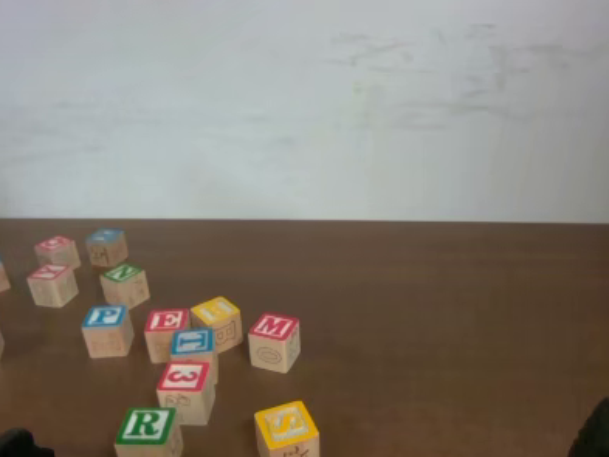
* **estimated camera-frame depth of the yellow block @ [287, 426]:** 0.29 m
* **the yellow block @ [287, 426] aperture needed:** 0.03 m
